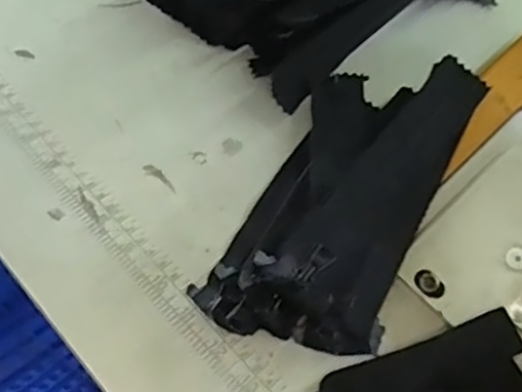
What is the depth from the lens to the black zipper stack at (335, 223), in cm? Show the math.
Edge pixels: (448, 55), (321, 350)
Real size across the view ≈ 18.2 cm
Size in pixels = √((448 − 321)² + (350 − 55)²) = 321 px
Focal length ≈ 660 px
Distance = focal length × real size ÷ size in pixels = 660 × 18.2 ÷ 321 = 37.4 cm
